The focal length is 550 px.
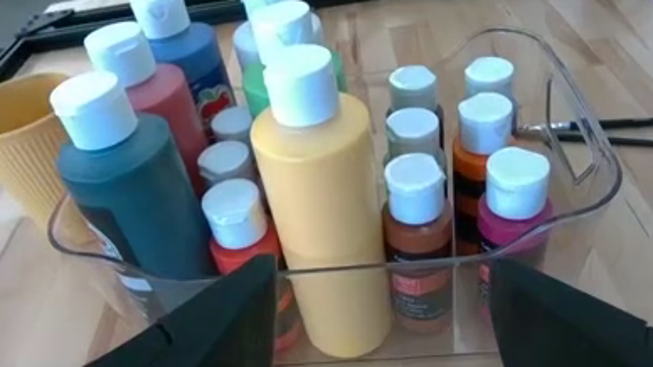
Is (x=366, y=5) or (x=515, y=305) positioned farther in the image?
(x=366, y=5)

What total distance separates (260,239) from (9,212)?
296 mm

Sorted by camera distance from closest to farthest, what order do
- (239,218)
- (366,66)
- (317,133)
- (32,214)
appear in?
(317,133) < (239,218) < (32,214) < (366,66)

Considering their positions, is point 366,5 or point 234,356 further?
point 366,5

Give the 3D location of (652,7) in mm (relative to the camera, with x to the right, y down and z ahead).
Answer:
(329, -178, 541)

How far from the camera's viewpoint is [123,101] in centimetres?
22.1

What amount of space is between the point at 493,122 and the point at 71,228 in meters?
0.213

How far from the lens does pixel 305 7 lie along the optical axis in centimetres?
24.3

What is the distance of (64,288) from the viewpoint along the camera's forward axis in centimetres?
36.7

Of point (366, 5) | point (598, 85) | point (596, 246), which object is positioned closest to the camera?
point (596, 246)

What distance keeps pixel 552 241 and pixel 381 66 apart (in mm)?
335

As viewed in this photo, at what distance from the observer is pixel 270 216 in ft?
0.862

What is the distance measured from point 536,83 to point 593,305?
1.395 feet

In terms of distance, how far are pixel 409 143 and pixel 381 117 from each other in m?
0.205

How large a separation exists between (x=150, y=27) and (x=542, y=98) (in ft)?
1.041

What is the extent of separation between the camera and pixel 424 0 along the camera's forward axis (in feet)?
2.098

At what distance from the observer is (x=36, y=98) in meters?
0.367

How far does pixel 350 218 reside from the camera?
226 millimetres

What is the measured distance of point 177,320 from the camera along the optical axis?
77 mm

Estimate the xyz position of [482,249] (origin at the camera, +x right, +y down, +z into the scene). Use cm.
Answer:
(7.6, 3.2, 26.4)

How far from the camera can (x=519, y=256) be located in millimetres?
230

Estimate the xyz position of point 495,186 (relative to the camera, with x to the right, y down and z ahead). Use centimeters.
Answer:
(7.3, 0.1, 23.5)

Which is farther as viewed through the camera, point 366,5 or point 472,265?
point 366,5
